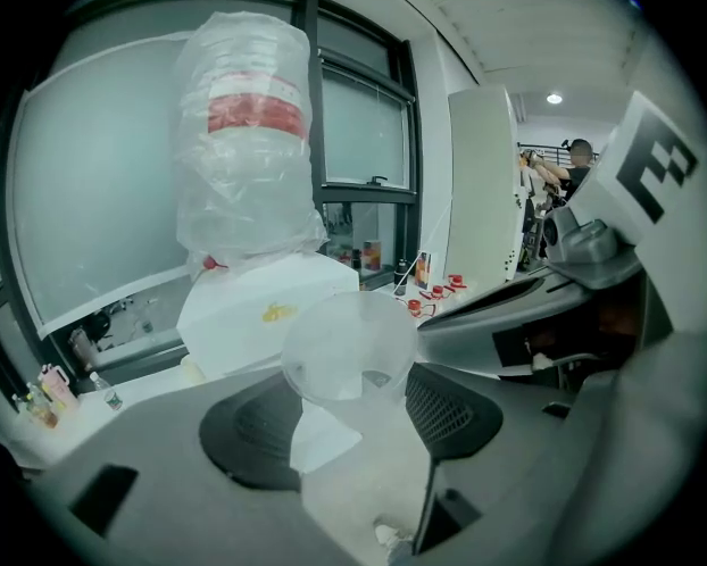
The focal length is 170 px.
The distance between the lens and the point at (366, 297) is 10.1 centimetres.
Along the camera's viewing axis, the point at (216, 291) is 22.1 centimetres out.
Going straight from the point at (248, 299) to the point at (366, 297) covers 18.6 centimetres.
